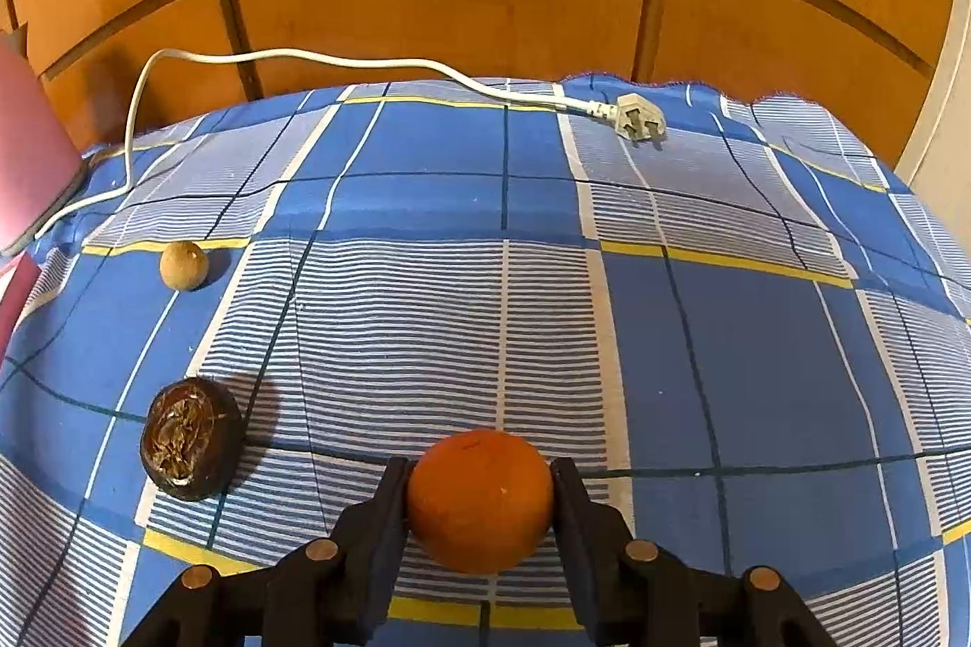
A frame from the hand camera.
<question>If you stood behind the lens, would the small orange fruit at (479, 492) be on your right compared to the small tan round fruit at (182, 267)?
1: no
2: yes</question>
<answer>2: yes</answer>
<question>If the aim is to nudge the small orange fruit at (479, 492) so it ends up nearer the small tan round fruit at (182, 267), should the gripper contact the small orange fruit at (479, 492) on its right or left side from the camera's perspective?
1: right
2: left</question>
<answer>1: right</answer>
<question>Suppose a sound pulse were emitted from the camera. Which would it hit later, the small orange fruit at (479, 492) or the small tan round fruit at (182, 267)?
1: the small orange fruit
2: the small tan round fruit</question>
<answer>2: the small tan round fruit</answer>
<question>In a depth map from this camera where larger values mean farther, would the small orange fruit at (479, 492) have a larger value than the small tan round fruit at (182, 267)?
1: yes
2: no</question>
<answer>2: no</answer>
